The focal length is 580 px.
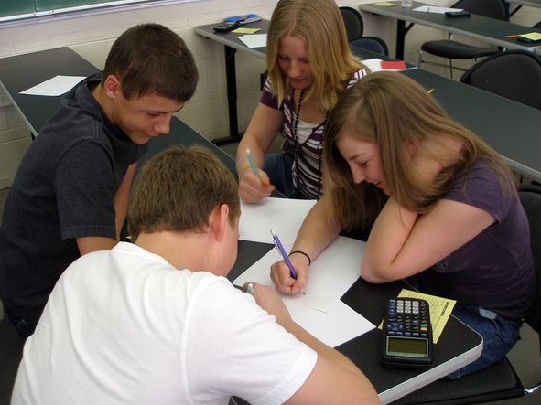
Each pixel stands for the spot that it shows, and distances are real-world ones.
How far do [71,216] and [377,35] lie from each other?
13.6ft

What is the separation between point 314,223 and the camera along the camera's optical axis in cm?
155

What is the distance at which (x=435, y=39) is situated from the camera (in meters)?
5.23

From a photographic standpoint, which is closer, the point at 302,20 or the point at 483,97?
the point at 302,20

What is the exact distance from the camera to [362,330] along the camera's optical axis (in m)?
1.23

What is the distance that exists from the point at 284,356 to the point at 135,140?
908 millimetres

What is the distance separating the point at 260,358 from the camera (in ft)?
2.69

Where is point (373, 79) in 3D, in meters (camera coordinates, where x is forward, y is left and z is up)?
(1.40, -0.25, 0.30)

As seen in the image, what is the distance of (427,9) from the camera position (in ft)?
14.8

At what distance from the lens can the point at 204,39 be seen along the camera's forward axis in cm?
409

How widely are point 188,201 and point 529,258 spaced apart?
94cm

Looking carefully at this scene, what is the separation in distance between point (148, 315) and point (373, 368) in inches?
20.4

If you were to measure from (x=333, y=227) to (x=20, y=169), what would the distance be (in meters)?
0.82

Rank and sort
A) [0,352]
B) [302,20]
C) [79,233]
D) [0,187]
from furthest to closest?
[0,187] → [302,20] → [0,352] → [79,233]

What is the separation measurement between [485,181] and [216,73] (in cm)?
318

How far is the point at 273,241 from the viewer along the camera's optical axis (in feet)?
5.21

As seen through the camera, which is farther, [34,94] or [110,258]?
[34,94]

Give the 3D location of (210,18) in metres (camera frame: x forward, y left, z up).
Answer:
(4.06, 0.43, 1.30)

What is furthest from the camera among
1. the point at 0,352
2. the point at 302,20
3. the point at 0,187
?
the point at 0,187

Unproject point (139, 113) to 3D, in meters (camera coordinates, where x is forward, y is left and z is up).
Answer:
(1.44, 0.33, 0.22)

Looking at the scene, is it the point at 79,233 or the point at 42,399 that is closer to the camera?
the point at 42,399

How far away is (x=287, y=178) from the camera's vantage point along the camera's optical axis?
91.3 inches

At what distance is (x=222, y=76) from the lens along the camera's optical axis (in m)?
4.28
